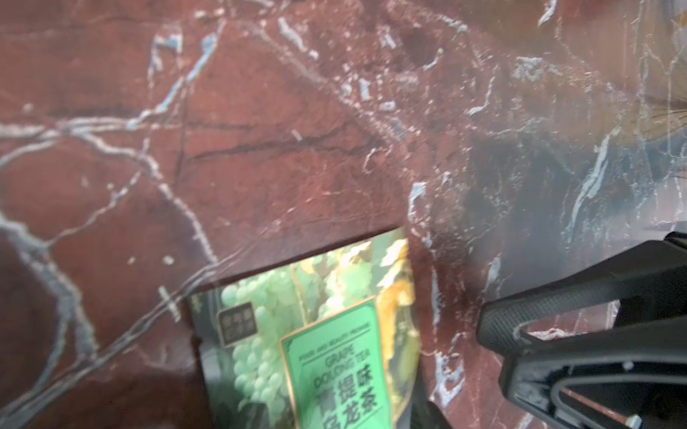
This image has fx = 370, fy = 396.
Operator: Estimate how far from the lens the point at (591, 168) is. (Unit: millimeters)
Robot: 256
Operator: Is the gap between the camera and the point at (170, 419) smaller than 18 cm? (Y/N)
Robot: Y.
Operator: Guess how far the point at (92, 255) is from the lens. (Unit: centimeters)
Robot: 8.1
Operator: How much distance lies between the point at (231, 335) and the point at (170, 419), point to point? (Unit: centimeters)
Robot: 2.3
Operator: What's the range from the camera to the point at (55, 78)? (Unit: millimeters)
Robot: 78
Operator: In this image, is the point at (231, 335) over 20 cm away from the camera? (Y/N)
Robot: N.
